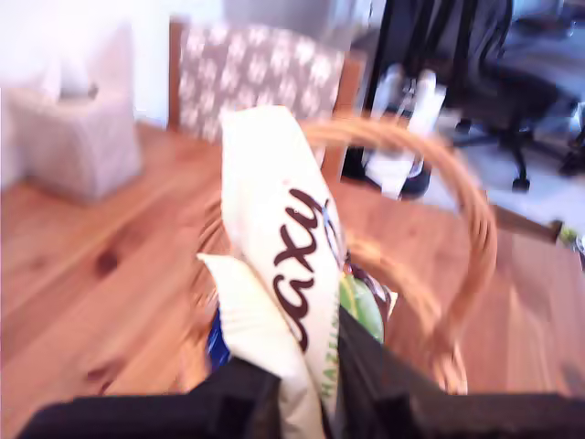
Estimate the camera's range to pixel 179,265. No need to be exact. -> 478 mm
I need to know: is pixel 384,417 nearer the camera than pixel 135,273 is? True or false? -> true
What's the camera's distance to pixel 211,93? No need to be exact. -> 670 mm
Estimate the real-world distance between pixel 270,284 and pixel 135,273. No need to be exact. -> 405 mm
